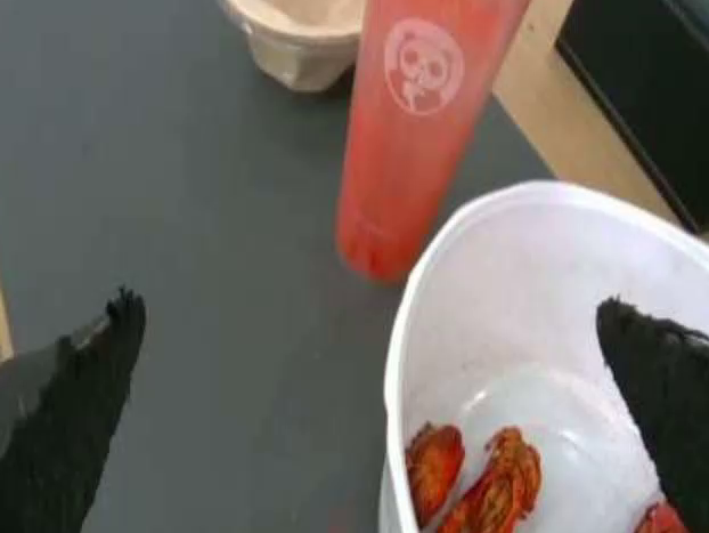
Operator: For the surface at 636,51 and the surface at 645,256, how much farther from the camera is the first? (Unit: centimeters)
Robot: 19.0
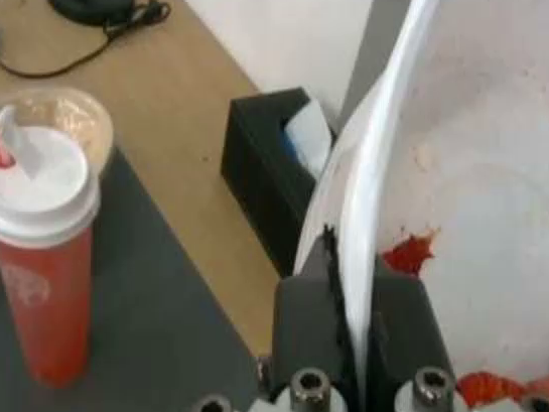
Operator: For the surface at 180,247 and the surface at 495,278, how much farther from the camera is the first? (Unit: centimeters)
Robot: 44.0
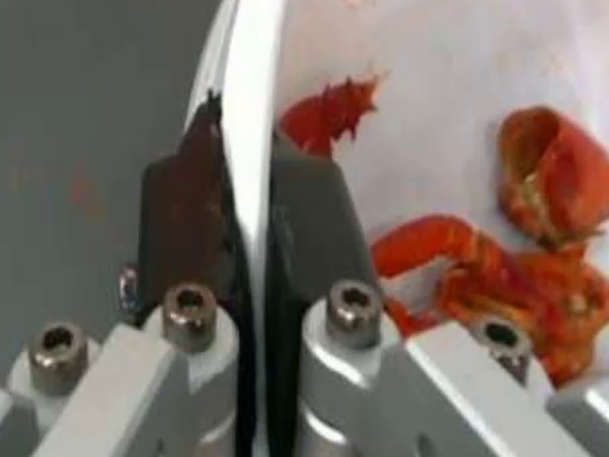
Operator: For the surface at 36,38 and the surface at 309,356, how much farther from the camera is the first? (Unit: centimeters)
Robot: 12.7
